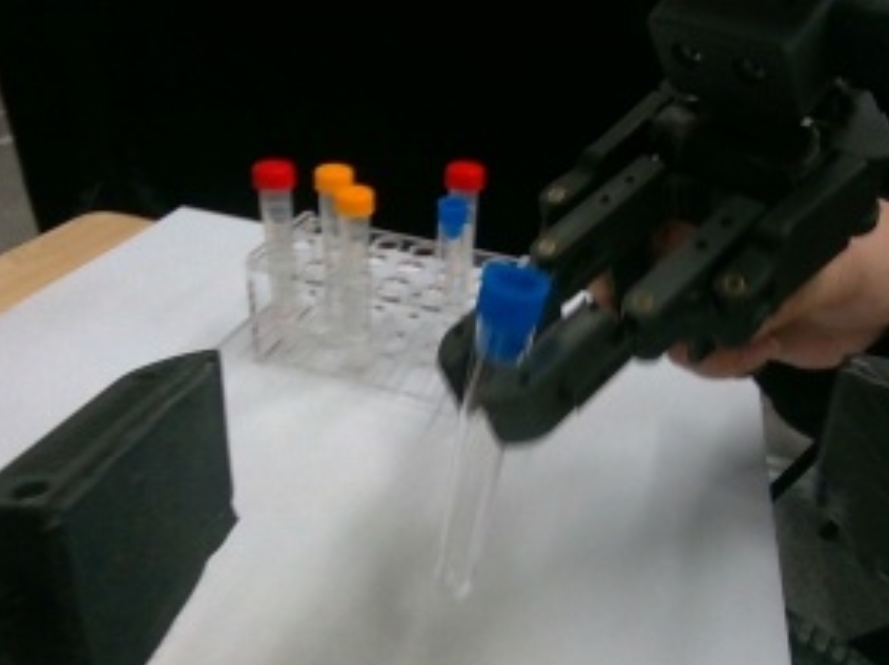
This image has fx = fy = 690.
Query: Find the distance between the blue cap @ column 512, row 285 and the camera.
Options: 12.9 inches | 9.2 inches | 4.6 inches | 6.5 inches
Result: 6.5 inches
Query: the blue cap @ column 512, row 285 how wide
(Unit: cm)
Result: 1.5 centimetres
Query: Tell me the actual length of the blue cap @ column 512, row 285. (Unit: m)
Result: 0.023 metres
